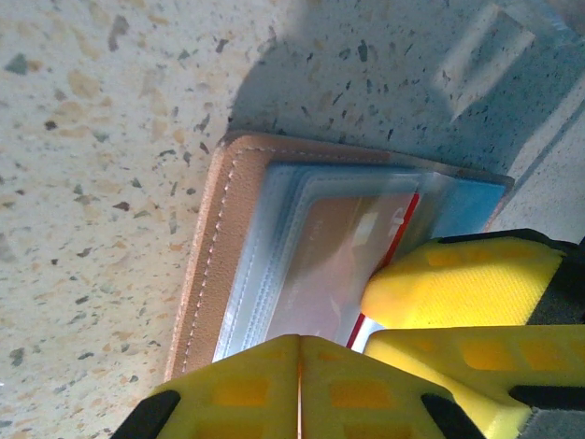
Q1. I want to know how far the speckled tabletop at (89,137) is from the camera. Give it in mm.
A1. 59

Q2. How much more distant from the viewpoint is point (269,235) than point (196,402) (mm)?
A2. 23

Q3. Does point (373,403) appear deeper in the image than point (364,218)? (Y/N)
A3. N

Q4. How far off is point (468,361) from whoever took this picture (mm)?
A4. 84

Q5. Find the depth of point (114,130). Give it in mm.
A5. 60

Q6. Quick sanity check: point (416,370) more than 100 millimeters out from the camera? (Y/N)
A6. N

